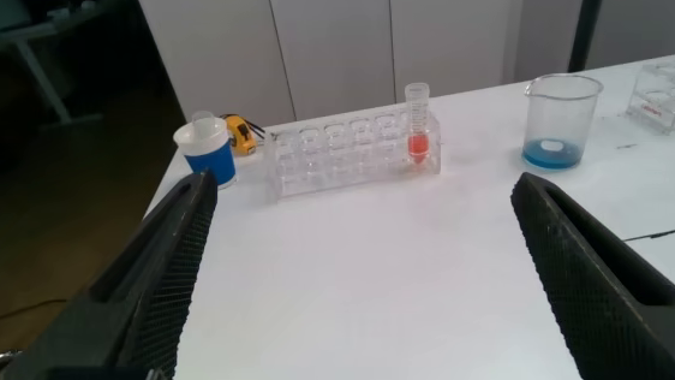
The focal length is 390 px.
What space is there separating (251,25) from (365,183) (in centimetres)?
95.4

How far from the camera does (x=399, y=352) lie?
0.34 metres

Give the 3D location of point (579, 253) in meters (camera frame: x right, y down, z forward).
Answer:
(0.055, 0.014, 0.089)

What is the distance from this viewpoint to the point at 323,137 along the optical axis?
1.780 ft

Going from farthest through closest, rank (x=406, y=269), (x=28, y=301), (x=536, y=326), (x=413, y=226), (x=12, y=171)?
1. (x=12, y=171)
2. (x=28, y=301)
3. (x=413, y=226)
4. (x=406, y=269)
5. (x=536, y=326)

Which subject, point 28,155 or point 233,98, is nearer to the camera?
point 233,98

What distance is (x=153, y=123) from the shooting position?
9.167 feet

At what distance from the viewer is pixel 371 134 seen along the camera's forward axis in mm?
532

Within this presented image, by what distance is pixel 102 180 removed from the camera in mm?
2241

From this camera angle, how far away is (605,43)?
1.64 metres

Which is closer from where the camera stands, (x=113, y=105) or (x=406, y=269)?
(x=406, y=269)

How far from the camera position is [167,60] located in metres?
1.19

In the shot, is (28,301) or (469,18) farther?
(28,301)

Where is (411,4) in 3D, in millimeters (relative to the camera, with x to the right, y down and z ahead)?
(239, -602, 1272)

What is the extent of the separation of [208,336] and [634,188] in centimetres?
51.4

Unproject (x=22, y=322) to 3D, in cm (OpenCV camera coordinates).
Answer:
(-121.8, 51.2, 144.5)

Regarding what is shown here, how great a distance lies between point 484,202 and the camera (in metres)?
0.48

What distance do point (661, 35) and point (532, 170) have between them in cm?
160.9

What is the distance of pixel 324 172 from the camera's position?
53.7 cm

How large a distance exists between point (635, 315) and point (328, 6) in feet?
4.55

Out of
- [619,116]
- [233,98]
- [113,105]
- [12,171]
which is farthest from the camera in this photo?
[113,105]

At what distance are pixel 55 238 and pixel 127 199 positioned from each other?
376 mm

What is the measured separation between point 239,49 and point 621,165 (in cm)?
113.5
